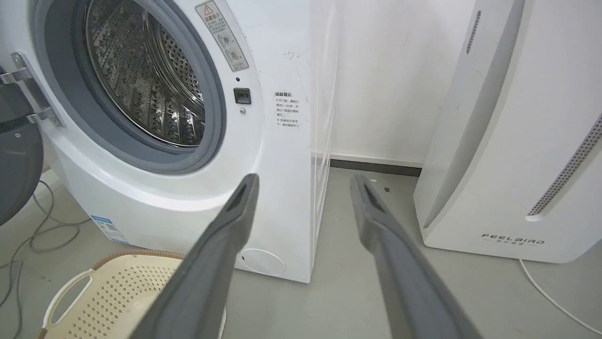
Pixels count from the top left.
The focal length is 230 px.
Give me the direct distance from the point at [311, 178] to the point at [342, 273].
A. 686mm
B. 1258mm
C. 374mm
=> C.
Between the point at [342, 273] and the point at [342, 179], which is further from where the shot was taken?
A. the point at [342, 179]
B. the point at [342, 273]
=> A.
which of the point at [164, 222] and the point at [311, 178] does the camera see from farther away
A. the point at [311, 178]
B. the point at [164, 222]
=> B.
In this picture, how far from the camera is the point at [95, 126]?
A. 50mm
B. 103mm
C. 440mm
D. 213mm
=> C.
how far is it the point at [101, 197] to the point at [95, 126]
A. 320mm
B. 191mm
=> B.
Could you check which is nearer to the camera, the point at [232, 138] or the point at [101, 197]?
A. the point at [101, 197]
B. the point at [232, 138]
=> B.
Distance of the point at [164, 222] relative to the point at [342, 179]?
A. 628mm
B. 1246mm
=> A.
